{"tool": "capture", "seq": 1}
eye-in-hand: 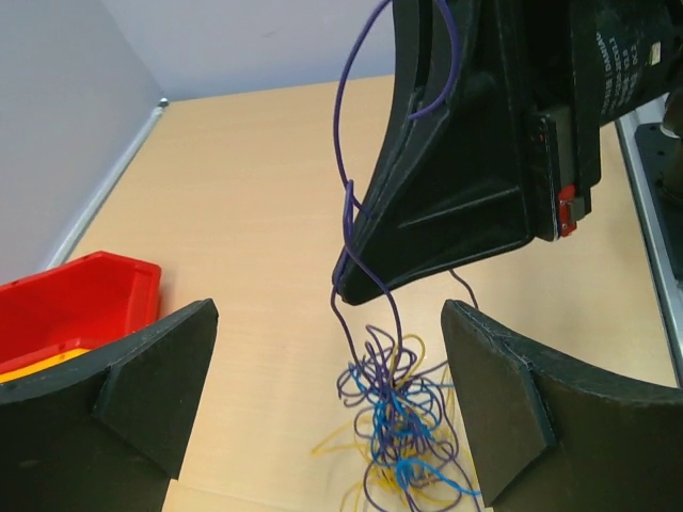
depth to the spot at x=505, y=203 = 0.161 meters
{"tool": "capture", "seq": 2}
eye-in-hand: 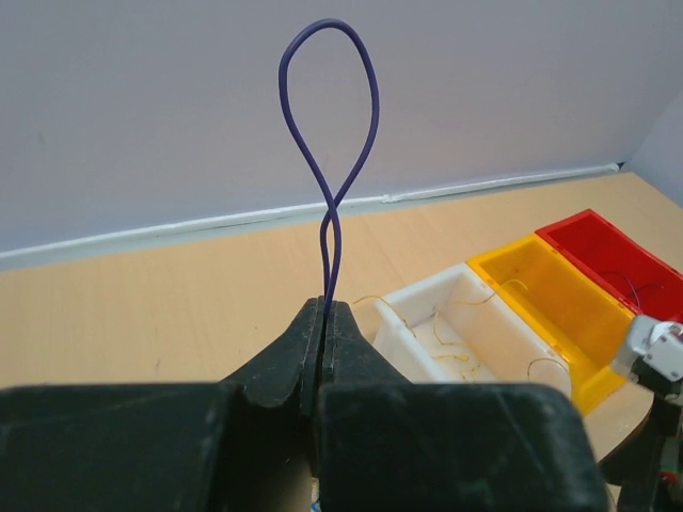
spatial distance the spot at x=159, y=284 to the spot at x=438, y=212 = 0.391 meters
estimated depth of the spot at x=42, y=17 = 0.326 meters
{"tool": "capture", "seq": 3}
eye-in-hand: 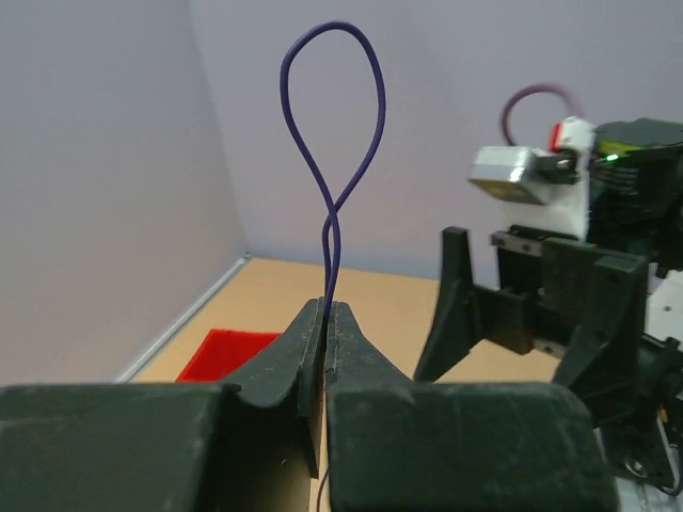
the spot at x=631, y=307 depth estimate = 0.223 meters
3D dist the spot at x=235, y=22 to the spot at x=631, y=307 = 0.808 meters
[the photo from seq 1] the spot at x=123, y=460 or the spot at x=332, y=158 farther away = the spot at x=332, y=158
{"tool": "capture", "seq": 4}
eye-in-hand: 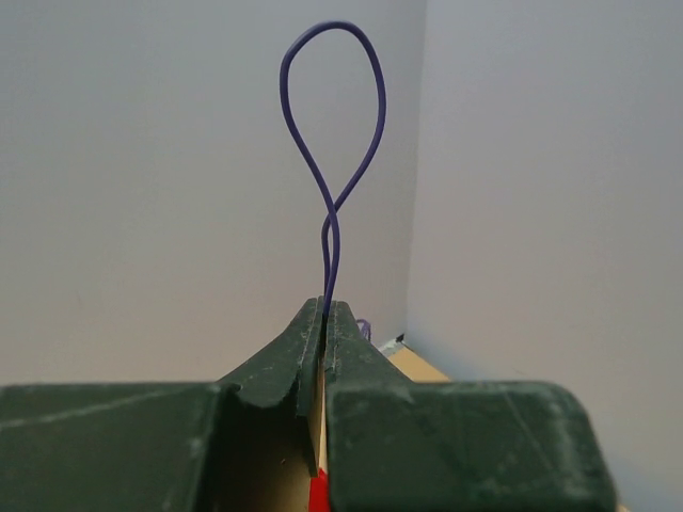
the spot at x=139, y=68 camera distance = 0.409 meters
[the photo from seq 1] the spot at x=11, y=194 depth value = 0.547 meters
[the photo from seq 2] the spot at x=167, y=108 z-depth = 0.415 meters
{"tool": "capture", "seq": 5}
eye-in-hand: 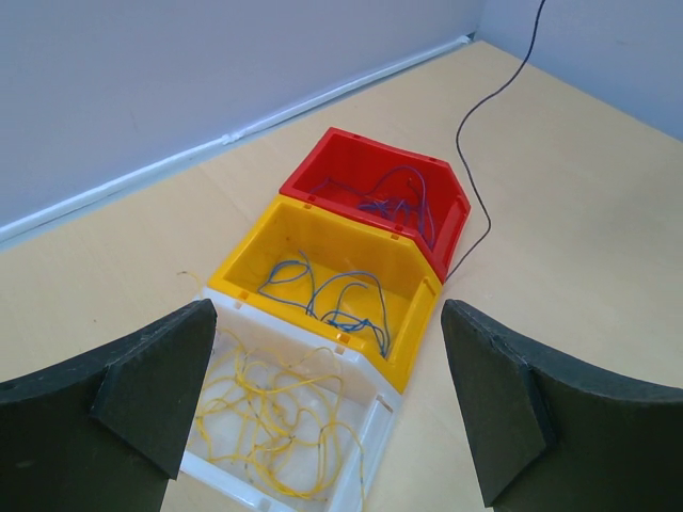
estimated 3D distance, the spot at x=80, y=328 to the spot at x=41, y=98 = 0.228 meters
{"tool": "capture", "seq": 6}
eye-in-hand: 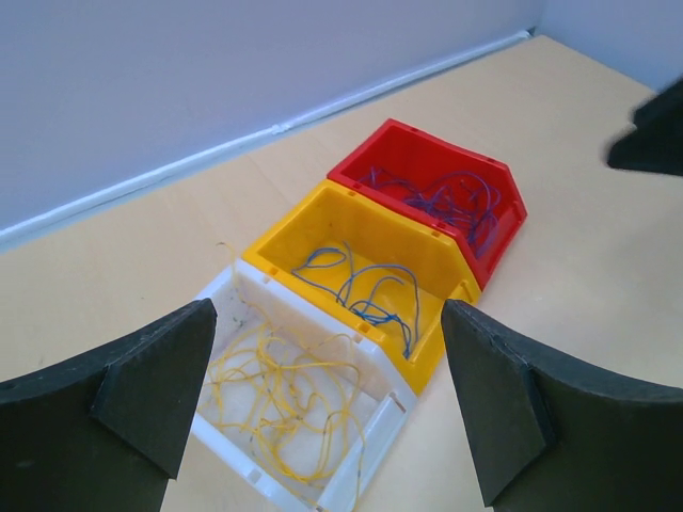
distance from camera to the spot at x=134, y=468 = 0.093 meters
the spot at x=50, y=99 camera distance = 0.409 meters
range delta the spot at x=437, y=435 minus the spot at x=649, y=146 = 0.153 meters
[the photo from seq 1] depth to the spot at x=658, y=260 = 0.375 meters
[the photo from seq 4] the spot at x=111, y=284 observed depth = 0.474 meters
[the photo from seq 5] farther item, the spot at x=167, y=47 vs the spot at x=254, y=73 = the spot at x=254, y=73
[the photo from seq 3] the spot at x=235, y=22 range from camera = 0.772 meters
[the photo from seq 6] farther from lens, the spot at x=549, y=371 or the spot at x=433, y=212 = the spot at x=433, y=212
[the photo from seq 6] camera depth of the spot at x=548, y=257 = 0.446 meters
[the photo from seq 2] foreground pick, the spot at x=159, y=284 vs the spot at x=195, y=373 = the spot at x=195, y=373
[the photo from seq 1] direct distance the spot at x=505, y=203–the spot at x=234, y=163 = 0.525 meters
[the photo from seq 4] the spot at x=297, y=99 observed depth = 0.531 meters
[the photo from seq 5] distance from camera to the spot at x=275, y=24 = 0.521 meters
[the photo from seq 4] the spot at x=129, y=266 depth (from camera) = 0.479 meters
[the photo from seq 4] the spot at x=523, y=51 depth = 0.517 meters
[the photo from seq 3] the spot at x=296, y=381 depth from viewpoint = 0.076 meters
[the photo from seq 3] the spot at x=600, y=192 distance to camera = 0.284 meters
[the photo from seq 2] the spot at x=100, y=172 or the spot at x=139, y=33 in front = the spot at x=139, y=33
